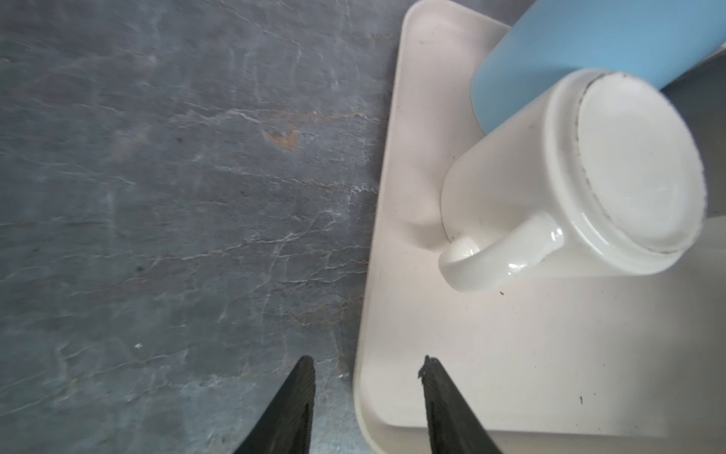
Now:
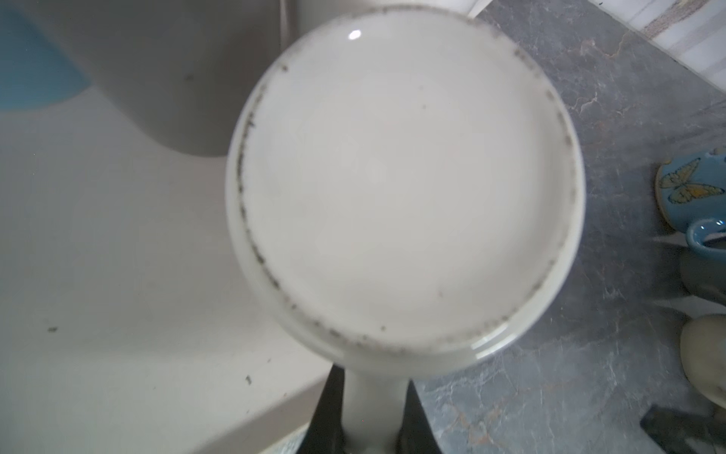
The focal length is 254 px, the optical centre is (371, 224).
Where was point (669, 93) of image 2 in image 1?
out of view
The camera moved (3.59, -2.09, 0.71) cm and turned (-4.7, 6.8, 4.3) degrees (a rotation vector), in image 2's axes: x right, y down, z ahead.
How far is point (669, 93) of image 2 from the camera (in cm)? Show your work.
In image 1: out of view, so can't triangulate
Depth by eye: about 33.3 cm
